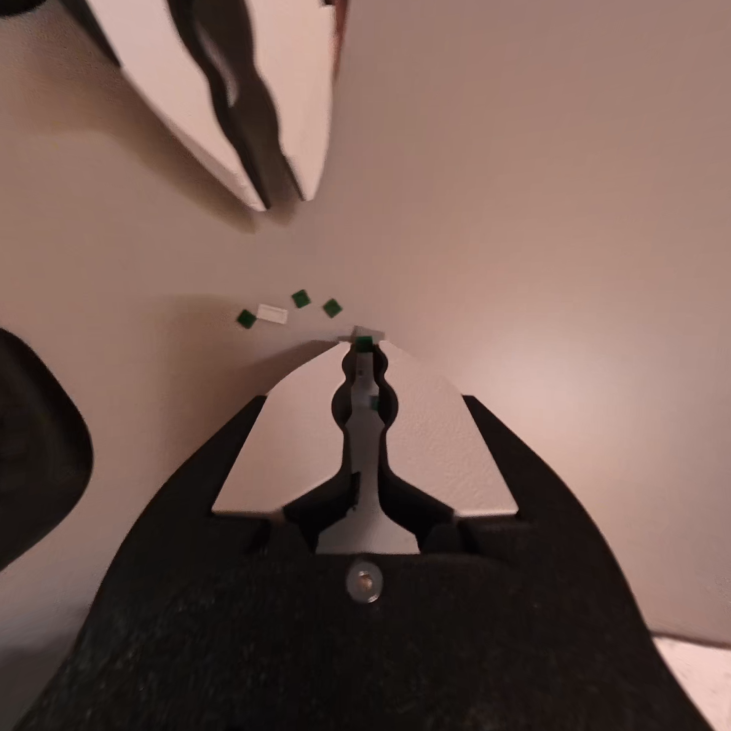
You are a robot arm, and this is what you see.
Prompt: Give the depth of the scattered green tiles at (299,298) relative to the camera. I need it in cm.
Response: 16.8 cm

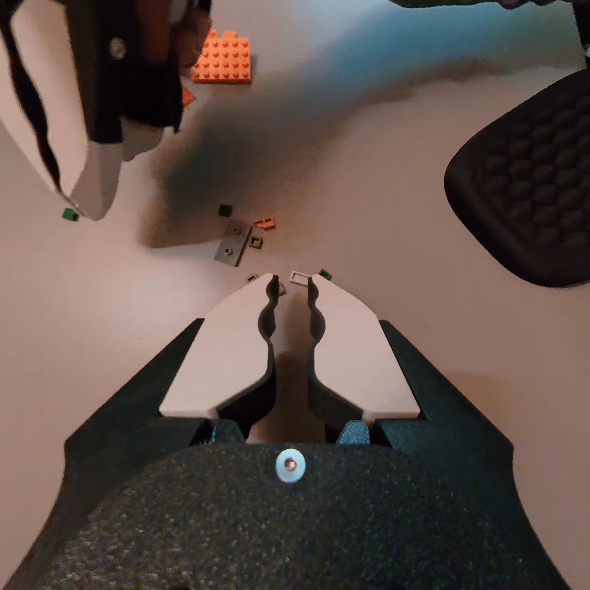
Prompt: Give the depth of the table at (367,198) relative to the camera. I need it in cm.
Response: 18.5 cm

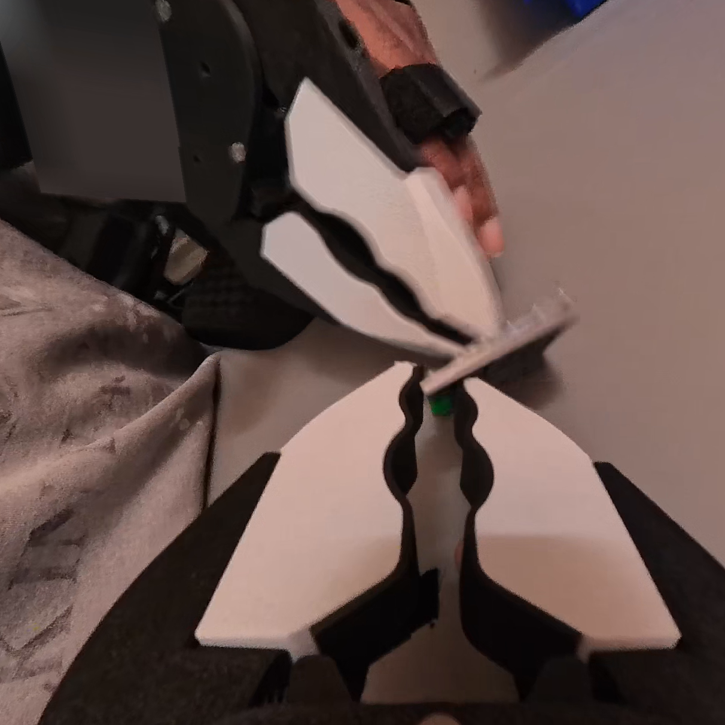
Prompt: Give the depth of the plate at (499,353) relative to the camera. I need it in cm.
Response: 14.0 cm

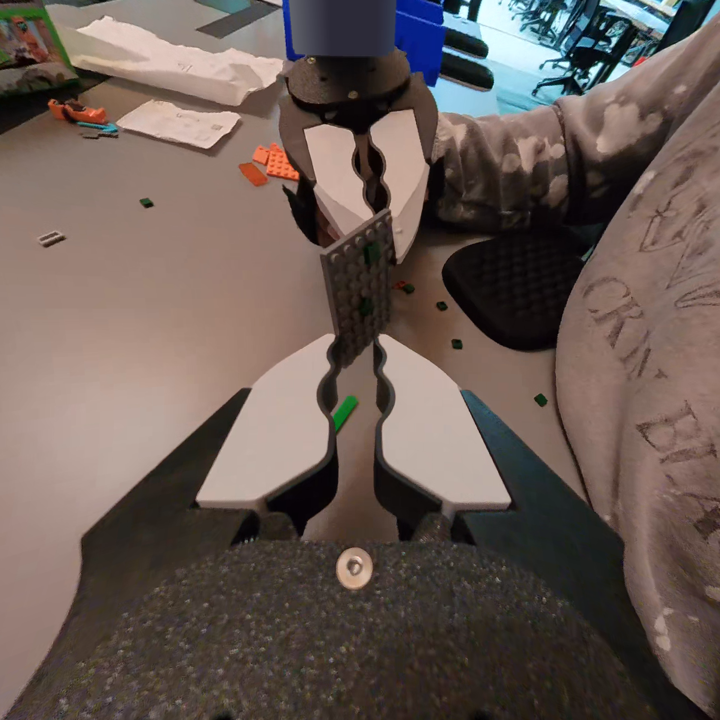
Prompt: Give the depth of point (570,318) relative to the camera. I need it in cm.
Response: 25.5 cm

